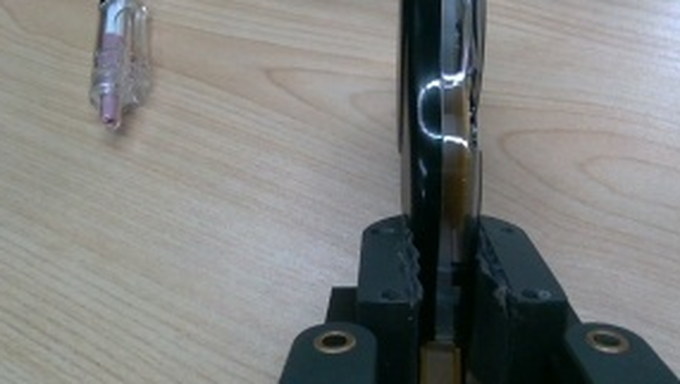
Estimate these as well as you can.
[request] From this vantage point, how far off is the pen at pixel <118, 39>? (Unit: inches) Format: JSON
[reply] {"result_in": 6.9}
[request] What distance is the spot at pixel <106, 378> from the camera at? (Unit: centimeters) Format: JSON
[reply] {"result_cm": 11.8}
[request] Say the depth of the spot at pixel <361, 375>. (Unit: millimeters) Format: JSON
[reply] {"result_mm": 62}
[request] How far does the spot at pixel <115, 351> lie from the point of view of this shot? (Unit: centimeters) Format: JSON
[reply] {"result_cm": 12.2}
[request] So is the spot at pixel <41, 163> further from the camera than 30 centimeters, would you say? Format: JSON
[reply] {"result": false}
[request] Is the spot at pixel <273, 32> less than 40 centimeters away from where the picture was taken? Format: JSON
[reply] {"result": true}
